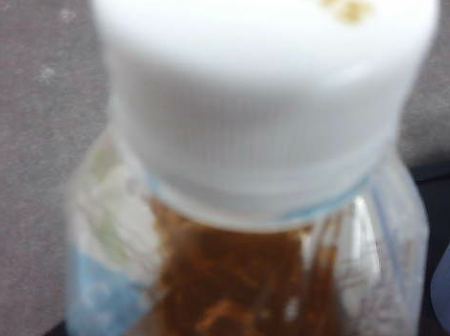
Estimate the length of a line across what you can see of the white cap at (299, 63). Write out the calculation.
Physical span ≈ 23.8 cm
Endpoints: (107, 63), (419, 63)
Apparent span = 419 − 107 = 312 px
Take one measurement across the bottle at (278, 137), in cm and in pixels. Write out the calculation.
Physical span ≈ 19.7 cm
Endpoints: (105, 130), (395, 143)
Apparent span = √((395 − 105)² + (143 − 130)²) = 290 px
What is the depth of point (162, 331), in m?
0.10
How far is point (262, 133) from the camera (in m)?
0.27
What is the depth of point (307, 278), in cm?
10.1
